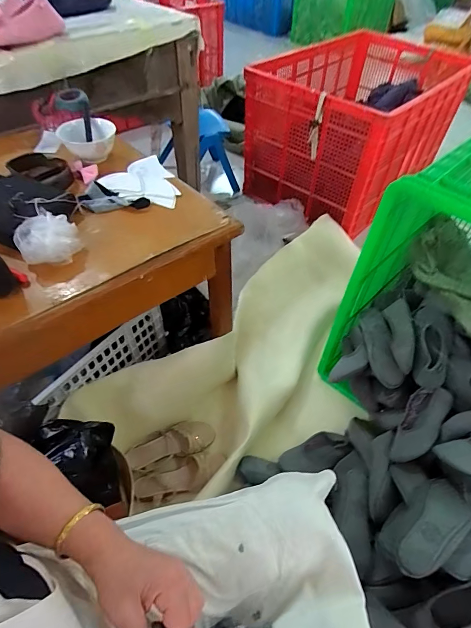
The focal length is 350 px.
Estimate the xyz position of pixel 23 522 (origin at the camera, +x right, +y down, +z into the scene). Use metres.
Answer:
(-0.227, 0.226, 0.366)

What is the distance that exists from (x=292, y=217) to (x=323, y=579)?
53.21 inches

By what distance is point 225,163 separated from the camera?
7.116ft

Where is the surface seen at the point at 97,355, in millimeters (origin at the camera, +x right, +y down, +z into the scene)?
(-348, 111, 899)

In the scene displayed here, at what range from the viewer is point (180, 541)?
0.443 m

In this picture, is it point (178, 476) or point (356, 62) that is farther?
point (356, 62)

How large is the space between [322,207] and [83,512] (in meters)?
1.521

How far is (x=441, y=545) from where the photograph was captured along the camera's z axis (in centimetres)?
59.4

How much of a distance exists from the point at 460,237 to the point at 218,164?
149.4cm

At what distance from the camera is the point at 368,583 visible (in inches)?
26.99

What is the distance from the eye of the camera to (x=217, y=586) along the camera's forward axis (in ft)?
1.379

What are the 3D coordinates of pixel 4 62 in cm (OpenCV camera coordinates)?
(-55.2, -59.6, 94.0)

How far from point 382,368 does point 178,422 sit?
57.0 cm

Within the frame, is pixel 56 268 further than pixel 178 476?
No

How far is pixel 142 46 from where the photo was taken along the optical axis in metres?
1.090

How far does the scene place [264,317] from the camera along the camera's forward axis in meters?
1.259

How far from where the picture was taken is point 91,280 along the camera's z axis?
59.3 cm

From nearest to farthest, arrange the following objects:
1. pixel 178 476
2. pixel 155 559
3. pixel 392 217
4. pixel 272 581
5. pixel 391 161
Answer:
pixel 155 559, pixel 272 581, pixel 392 217, pixel 178 476, pixel 391 161

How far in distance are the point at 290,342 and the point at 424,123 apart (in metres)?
1.120

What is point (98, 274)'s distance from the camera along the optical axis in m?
0.603

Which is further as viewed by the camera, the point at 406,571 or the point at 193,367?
the point at 193,367

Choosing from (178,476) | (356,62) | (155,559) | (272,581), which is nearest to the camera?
(155,559)

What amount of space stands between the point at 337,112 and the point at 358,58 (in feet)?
2.814
